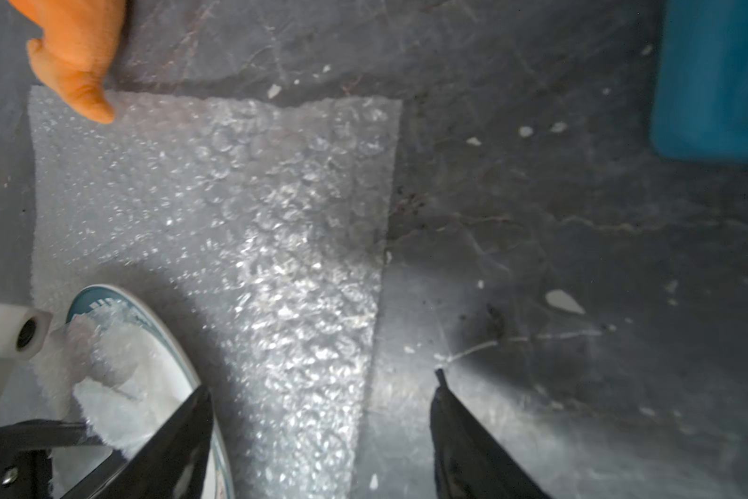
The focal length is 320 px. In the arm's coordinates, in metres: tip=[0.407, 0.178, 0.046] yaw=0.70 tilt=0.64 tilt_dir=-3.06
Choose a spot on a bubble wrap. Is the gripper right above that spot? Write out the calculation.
Bubble wrap: pixel (218, 205)
Where the gripper would land: (377, 348)
Gap right in the picture ≈ -0.087 m
Gap up in the picture ≈ 0.049 m
Picture right, in the arm's axes = (cos(yaw), sin(yaw)) = (cos(0.70), sin(0.70)) = (0.765, 0.644)
Picture up, in the arm's axes = (-sin(yaw), cos(yaw)) = (-0.644, 0.765)
Move = gap right × picture right + gap up × picture up = -0.087 × (0.765, 0.644) + 0.049 × (-0.644, 0.765) = (-0.098, -0.019) m
New position = tip + move = (0.407, 0.178) + (-0.098, -0.019) = (0.309, 0.159) m
Length of the move = √((-0.098)² + (-0.019)²) = 0.100 m
Lined up (within 0.02 m)? 0.100 ≥ 0.02, so no
